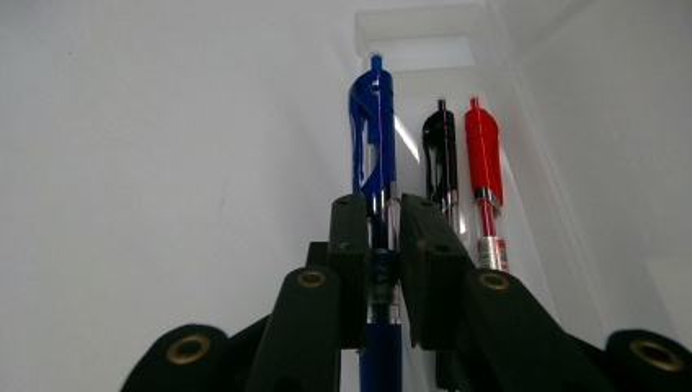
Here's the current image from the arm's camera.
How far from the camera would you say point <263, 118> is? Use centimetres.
18.6cm
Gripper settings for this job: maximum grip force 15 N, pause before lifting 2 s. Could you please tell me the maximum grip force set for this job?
15 N
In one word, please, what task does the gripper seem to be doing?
Grasping
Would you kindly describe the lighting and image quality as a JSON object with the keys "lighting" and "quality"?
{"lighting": "dim", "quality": "slightly soft and grainy"}
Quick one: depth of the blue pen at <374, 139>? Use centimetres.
11.1cm
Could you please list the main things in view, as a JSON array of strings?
["blue pen", "black pen", "red pen", "clear plastic tray", "black gripper", "white surface"]
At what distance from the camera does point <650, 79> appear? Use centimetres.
20.1cm
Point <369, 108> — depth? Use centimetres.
11.8cm
